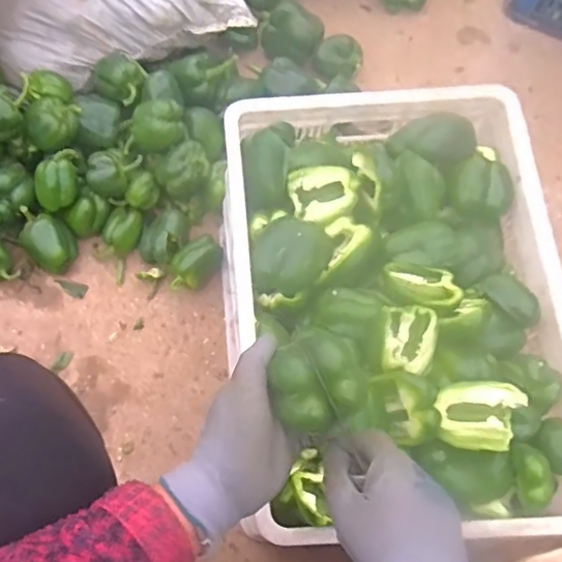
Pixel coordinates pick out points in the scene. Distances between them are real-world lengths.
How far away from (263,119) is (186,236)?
25.0 centimetres

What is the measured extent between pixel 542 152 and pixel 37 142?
0.84m

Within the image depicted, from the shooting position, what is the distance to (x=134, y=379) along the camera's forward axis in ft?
2.86

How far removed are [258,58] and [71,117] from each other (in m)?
0.39

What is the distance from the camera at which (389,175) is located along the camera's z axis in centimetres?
73.0

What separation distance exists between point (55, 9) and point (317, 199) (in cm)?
52.8

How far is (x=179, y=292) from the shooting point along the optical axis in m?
0.95

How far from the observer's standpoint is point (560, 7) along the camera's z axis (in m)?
1.23

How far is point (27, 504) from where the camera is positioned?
39.9 centimetres

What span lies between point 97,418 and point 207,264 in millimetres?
289

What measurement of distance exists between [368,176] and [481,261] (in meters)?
0.16

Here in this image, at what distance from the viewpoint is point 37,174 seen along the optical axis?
35.36 inches

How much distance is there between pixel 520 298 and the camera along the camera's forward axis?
0.73m

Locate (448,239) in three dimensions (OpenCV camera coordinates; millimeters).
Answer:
(174, -40, 708)

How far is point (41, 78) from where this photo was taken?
3.035 feet

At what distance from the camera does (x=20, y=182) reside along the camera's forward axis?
914 millimetres

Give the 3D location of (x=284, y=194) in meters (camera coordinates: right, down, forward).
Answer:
(-0.002, -0.099, 0.736)

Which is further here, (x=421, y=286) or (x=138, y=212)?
(x=138, y=212)

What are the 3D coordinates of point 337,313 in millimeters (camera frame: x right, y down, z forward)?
(58, 39, 691)
